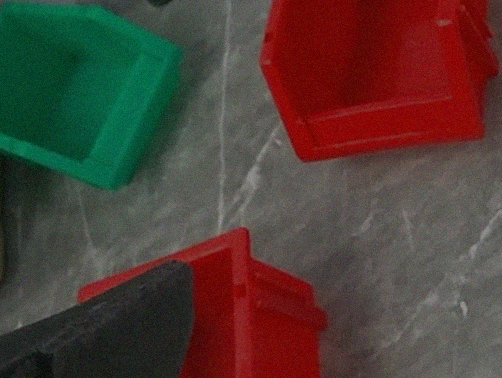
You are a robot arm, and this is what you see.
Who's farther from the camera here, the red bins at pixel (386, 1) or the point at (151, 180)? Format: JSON {"result": "point at (151, 180)"}
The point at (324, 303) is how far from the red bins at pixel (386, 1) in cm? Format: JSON {"result_cm": 21.5}
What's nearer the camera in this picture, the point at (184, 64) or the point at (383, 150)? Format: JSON {"result": "point at (383, 150)"}
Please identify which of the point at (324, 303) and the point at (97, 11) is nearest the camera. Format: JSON {"result": "point at (324, 303)"}
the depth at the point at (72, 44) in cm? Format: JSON {"result_cm": 61.1}
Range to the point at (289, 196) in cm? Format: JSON {"result_cm": 43.6}
